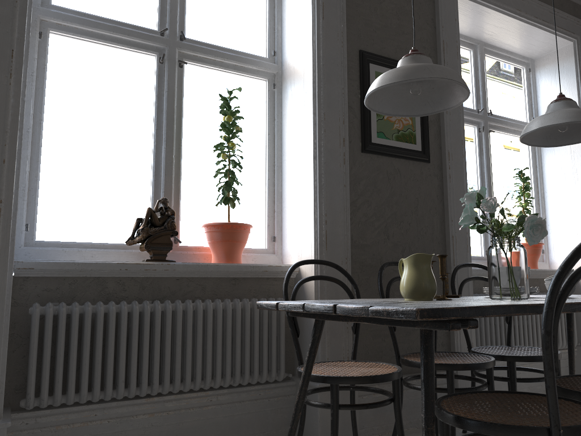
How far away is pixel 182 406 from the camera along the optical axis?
236 centimetres

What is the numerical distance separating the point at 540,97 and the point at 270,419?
3515 millimetres

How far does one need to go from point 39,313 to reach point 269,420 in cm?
124

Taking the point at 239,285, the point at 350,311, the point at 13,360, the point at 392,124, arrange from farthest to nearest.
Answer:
the point at 392,124, the point at 239,285, the point at 13,360, the point at 350,311

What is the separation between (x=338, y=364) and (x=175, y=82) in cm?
171

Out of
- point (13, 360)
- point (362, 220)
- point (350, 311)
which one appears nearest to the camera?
point (350, 311)

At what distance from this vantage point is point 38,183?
2.36m

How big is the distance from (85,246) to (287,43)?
1.64 meters

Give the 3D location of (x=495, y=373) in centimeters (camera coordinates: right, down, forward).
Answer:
(126, 108, 347)

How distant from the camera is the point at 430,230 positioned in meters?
3.06

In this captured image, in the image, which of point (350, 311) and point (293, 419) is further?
point (293, 419)

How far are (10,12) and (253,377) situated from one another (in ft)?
6.28

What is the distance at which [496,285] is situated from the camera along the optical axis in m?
1.73

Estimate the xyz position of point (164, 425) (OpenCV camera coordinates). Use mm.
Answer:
(-684, 958, 2323)

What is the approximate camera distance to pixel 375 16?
3.05m

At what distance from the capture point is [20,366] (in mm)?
2079

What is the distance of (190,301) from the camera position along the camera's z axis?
2371mm

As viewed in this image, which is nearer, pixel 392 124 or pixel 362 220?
pixel 362 220

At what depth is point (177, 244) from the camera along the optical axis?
2657mm

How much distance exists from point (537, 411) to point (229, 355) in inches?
58.0

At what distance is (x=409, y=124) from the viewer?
121 inches

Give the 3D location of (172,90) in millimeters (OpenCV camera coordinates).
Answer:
(-755, -689, 2720)

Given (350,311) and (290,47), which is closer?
(350,311)
